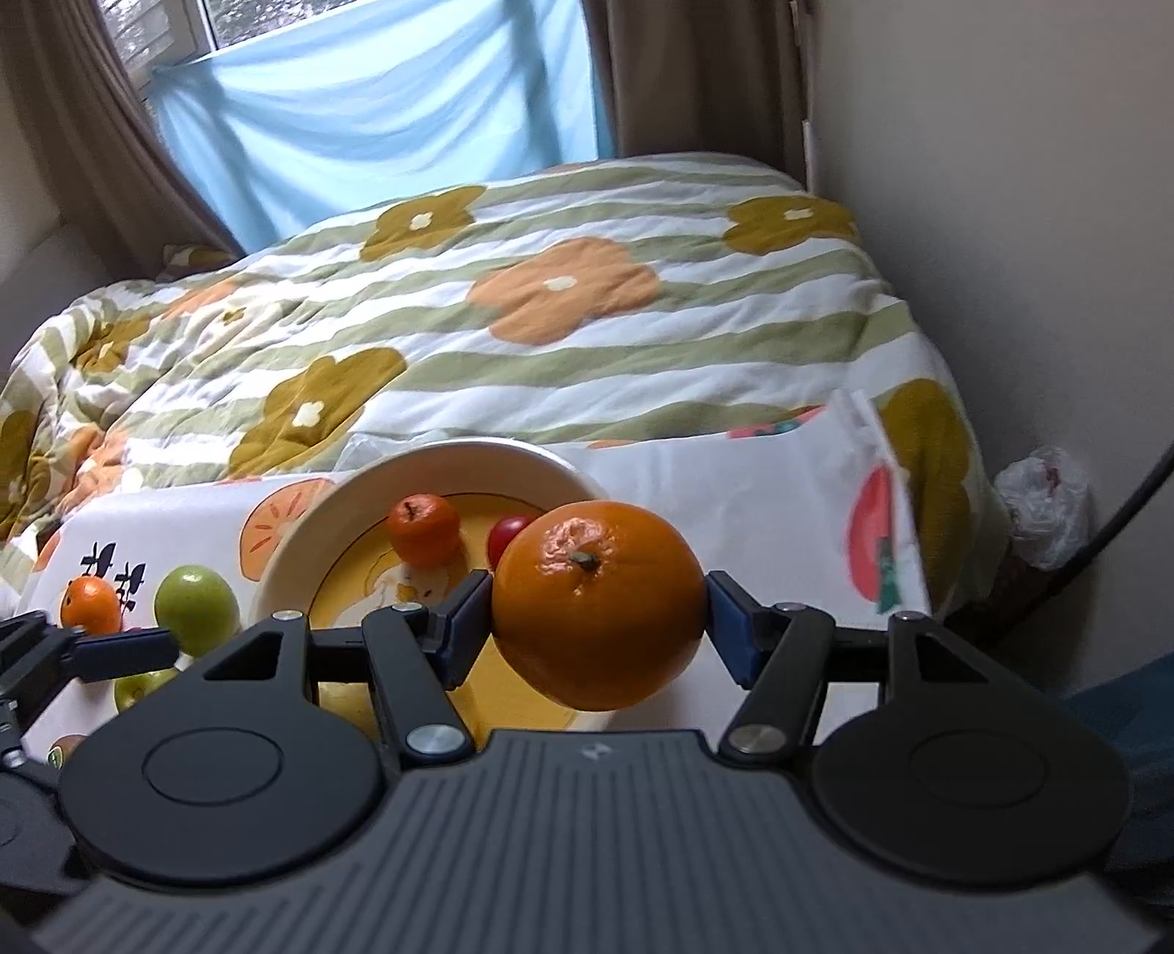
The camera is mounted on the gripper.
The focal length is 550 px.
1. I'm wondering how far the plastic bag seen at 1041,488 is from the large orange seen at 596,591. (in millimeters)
~702 mm
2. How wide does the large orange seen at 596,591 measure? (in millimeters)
~47 mm
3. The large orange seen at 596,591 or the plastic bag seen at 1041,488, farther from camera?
the plastic bag
